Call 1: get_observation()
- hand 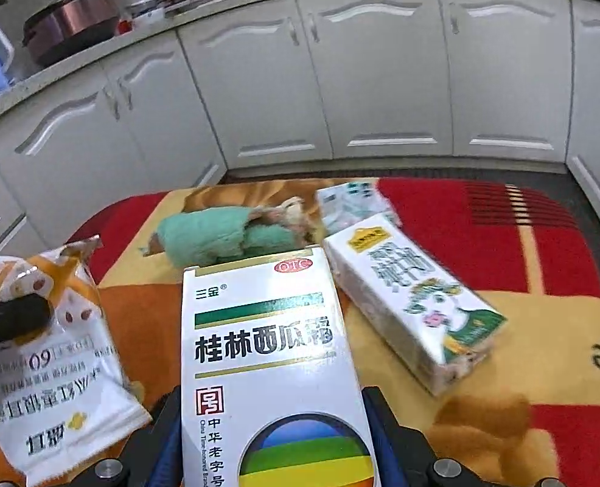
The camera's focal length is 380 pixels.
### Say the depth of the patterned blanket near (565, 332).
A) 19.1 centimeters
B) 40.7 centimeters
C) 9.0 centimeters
A)

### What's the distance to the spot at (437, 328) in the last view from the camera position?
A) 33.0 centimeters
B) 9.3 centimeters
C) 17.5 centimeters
C)

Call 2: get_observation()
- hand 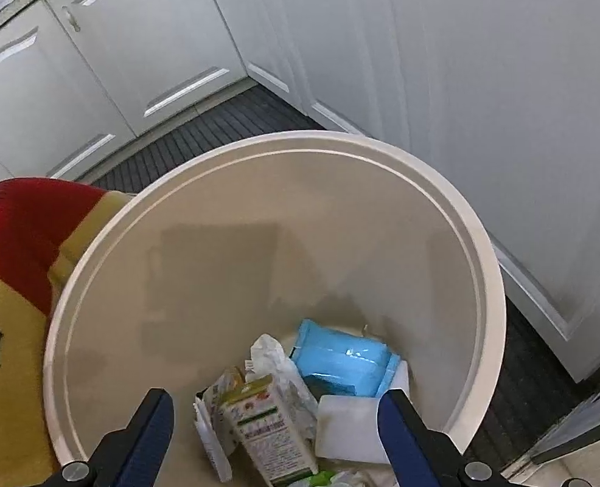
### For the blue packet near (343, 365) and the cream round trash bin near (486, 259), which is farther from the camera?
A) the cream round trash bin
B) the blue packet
B)

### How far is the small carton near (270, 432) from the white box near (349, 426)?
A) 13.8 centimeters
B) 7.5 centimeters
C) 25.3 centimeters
B)

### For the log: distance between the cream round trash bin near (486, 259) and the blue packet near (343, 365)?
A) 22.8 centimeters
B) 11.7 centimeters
A)

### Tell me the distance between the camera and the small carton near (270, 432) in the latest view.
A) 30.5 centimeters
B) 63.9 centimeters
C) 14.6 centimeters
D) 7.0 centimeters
A)

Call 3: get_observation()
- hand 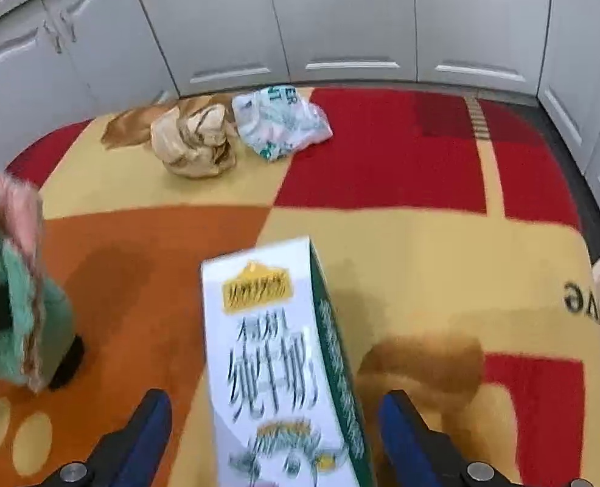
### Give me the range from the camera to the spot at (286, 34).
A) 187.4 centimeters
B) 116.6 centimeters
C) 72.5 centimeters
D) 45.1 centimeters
B)

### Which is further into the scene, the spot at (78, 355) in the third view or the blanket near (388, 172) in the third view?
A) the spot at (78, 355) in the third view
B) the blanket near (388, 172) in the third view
B)

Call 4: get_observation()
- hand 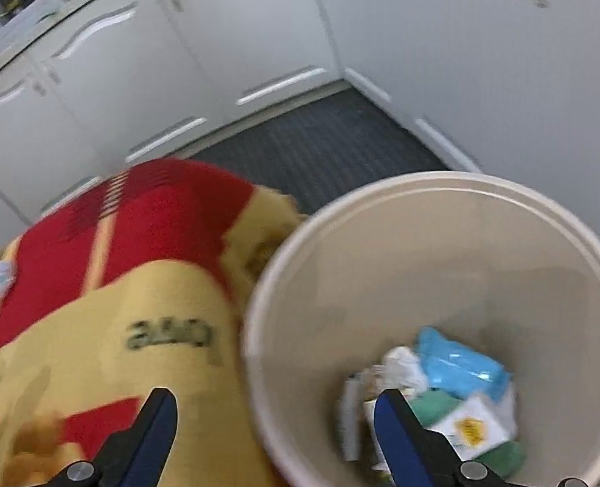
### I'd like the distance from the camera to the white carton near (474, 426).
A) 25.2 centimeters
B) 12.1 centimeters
A)

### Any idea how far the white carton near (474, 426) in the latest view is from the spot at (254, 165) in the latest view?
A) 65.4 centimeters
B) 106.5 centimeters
B)

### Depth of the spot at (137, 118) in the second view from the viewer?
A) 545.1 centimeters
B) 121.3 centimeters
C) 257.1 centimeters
B)

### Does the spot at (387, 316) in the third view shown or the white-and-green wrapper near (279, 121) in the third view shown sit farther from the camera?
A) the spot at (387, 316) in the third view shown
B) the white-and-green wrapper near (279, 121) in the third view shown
B)

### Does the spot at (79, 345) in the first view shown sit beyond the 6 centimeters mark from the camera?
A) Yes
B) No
A)

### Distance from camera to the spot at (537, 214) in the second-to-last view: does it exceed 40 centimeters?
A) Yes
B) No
B)

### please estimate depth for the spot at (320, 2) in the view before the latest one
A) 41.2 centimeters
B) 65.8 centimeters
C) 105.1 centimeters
C)

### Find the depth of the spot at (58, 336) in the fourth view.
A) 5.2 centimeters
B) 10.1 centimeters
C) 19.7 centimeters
C)

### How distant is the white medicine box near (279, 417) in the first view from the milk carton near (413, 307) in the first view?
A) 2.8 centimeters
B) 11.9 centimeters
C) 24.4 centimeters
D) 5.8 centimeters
B)

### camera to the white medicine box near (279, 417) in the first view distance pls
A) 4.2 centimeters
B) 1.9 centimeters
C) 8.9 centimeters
C)

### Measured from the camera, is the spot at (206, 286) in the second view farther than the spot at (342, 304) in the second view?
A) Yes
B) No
B)

